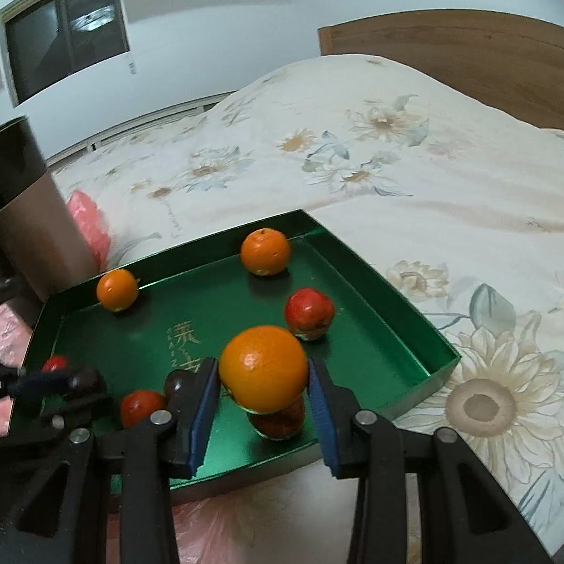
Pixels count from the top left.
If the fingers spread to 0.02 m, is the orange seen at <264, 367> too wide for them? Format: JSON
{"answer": true}

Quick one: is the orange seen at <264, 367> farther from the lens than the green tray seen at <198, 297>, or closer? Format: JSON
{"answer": "closer"}

